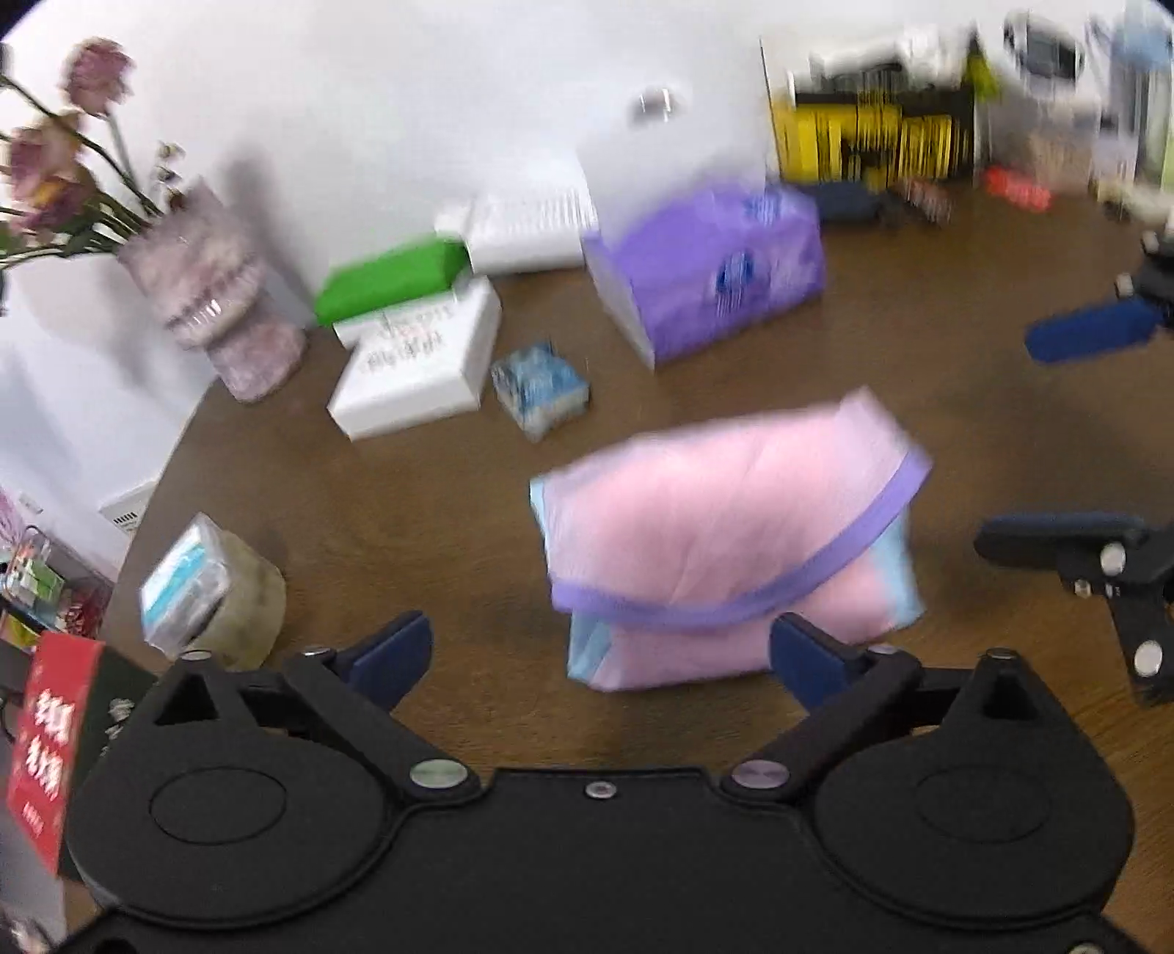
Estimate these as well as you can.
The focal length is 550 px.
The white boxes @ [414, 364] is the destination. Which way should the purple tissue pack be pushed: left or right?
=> Left
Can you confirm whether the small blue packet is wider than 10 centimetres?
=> No
